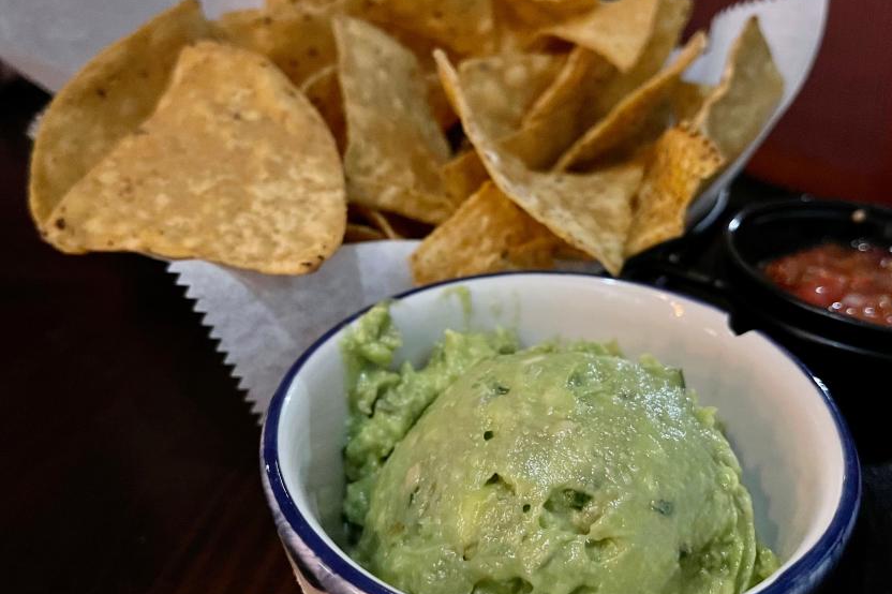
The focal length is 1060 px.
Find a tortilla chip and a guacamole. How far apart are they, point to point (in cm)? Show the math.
Tortilla chip: pixel (214, 175), depth ≈ 26.7 cm
Guacamole: pixel (540, 483), depth ≈ 18.3 cm
Offset across the image ≈ 10.3 cm
Depth offset = 26.7 − 18.3 = 8.4 cm
Distance = √(offset across the image² + depth offset²) = √(10.3² + 8.4²) = 13.3 cm
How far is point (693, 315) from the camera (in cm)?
23.1
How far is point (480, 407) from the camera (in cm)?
19.8
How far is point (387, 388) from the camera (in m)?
0.22
